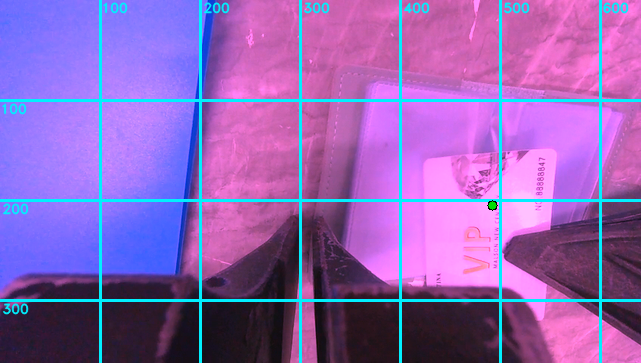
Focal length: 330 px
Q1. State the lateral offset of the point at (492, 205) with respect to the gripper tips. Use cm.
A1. Right by 8.6 centimetres

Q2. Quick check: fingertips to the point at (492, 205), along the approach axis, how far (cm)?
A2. About 0.7 centimetres

